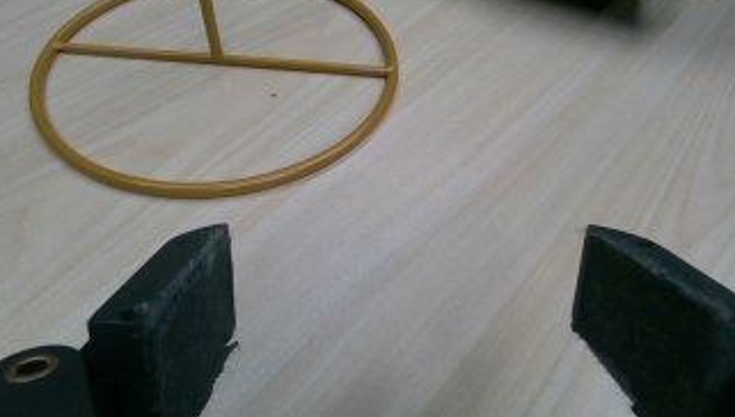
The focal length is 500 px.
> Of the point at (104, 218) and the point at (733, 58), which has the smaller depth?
point at (104, 218)
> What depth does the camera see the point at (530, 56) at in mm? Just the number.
245
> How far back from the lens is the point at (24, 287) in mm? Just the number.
156
